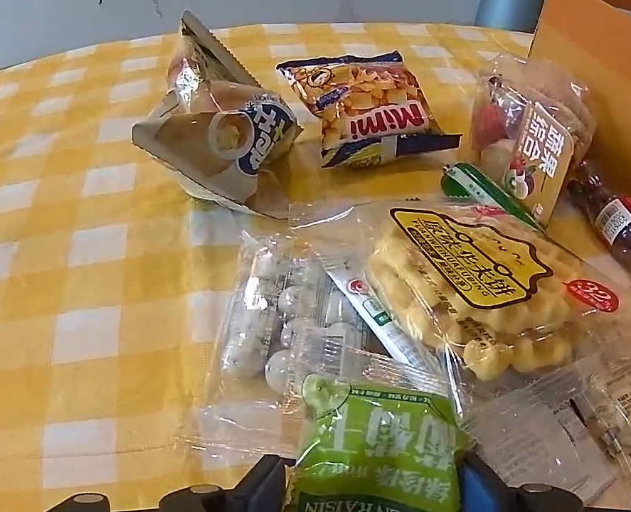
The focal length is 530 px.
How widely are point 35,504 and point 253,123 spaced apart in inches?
6.87

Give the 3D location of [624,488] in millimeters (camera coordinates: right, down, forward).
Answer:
(121, 88, 169)

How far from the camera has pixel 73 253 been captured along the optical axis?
247 mm

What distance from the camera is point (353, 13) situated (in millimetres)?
1563

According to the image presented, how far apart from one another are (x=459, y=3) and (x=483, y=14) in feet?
0.384

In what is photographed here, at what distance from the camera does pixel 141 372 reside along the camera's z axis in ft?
0.655

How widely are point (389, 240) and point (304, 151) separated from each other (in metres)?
0.141

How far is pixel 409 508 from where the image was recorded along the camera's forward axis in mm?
123

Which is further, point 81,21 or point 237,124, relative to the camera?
point 81,21

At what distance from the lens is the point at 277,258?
0.222 meters

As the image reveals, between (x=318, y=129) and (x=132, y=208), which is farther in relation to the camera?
(x=318, y=129)

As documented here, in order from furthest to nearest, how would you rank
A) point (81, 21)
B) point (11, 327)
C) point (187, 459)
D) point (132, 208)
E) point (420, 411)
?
point (81, 21) > point (132, 208) > point (11, 327) > point (187, 459) > point (420, 411)

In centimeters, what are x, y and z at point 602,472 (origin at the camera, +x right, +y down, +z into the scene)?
(10.9, 8.0, 17.0)

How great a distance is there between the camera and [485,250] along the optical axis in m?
0.186

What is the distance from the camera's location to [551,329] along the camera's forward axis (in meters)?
0.166

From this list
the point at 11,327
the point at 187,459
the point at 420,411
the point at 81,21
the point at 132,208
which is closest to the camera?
the point at 420,411

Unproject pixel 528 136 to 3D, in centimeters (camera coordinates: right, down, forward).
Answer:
(10.3, -6.3, 24.6)

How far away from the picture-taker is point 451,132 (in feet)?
1.112

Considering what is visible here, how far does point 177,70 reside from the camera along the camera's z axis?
9.66 inches

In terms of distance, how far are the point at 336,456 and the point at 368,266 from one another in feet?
0.262

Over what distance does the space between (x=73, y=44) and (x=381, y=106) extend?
4.938ft

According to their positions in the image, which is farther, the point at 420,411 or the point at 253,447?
the point at 253,447

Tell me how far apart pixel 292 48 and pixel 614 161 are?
0.898 ft
